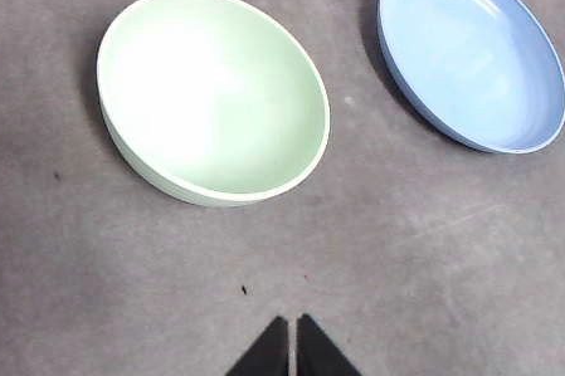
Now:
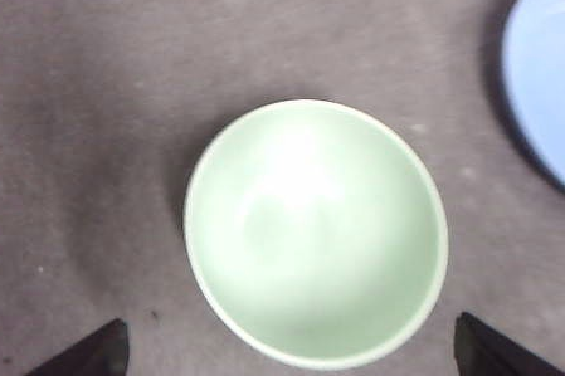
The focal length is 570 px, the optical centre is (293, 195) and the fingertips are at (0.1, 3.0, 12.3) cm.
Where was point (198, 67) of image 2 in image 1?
out of view
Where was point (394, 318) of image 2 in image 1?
[280, 177]
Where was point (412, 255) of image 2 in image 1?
[298, 132]
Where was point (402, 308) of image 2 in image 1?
[288, 171]
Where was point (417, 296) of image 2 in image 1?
[303, 162]
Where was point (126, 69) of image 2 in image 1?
out of view
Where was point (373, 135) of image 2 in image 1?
[269, 33]
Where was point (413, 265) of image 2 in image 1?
[299, 141]
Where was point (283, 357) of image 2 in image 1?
[177, 181]
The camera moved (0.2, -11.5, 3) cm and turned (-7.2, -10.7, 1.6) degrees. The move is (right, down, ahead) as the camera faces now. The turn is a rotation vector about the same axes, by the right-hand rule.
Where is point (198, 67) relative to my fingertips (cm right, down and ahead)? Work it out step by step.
In image 1: out of view, so can't triangulate
Depth ≈ 35.6 cm
Right of the camera = (x - centre x) × depth / focal length = (198 - 293) × 35.6 / 570 = -5.9 cm
Down from the camera = (y - centre y) × depth / focal length = (67 - 195) × 35.6 / 570 = -8.0 cm
From the fingertips = (right, down, depth) - fingertips = (-5.9, -8.0, 35.6) - (0.1, 3.0, 12.3) = (-6.0, -11.0, 23.3) cm
Between the fingers? no
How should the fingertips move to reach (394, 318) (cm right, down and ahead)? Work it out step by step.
In image 1: (280, 177)
Lens distortion: small
Without the rotation = (280, 177) rotated by (7.2, 10.7, -1.6) degrees = (386, 103)
Disparity in y = 103 - 318 = -215 px
Pixels from centre = 103 - 195 = -92 px
Depth = (focal length × move down - pixels from centre × move ahead) / disparity = (570 × (-11.5) - (-92) × 3) / (-215) = (-6555 - (-276)) / (-215) = -6279 / (-215) = 29.2 cm
Right of the camera = (x - centre x) × depth / focal length = (394 - 293) × 29.2 / 570 = 5.2 cm
Down from the camera = (y - centre y) × depth / focal length = (318 - 195) × 29.2 / 570 = 6.3 cm
From the fingertips = (right, down, depth) - fingertips = (5.2, 6.3, 29.2) - (0.1, 3.0, 12.3) = (5.1, 3.3, 16.9) cm
Between the fingers? no
